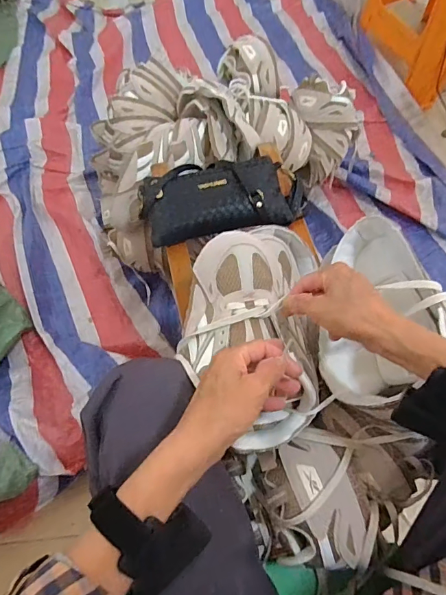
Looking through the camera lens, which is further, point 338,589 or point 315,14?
point 315,14

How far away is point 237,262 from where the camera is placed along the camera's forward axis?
45.1 cm

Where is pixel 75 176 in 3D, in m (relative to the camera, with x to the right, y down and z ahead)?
(-0.394, -0.323, 1.088)

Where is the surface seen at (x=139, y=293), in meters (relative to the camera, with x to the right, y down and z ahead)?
(-0.188, -0.010, 0.921)

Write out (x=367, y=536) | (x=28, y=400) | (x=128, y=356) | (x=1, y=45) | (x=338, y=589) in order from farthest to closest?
(x=1, y=45) → (x=128, y=356) → (x=28, y=400) → (x=338, y=589) → (x=367, y=536)

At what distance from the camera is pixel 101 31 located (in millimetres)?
1352

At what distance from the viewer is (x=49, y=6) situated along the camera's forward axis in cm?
143.2

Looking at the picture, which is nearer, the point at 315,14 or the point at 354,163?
the point at 354,163

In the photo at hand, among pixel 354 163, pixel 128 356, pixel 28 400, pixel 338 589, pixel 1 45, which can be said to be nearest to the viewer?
pixel 338 589

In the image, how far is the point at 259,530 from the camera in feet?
1.45

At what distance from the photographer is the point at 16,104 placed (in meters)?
1.22

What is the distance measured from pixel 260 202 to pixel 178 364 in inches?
11.10

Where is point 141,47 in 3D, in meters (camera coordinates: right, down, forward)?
(-0.269, -0.821, 1.341)

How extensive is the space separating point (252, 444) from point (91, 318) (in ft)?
1.97

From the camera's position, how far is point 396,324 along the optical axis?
1.083ft

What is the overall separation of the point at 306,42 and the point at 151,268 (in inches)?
39.15

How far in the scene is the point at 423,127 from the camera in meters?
1.12

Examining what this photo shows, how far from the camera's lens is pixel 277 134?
791mm

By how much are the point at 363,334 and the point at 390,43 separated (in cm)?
118.8

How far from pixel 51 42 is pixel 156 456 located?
151.8 cm

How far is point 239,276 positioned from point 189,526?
9.61 inches

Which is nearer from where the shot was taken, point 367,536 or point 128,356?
point 367,536

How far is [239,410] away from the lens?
1.016ft
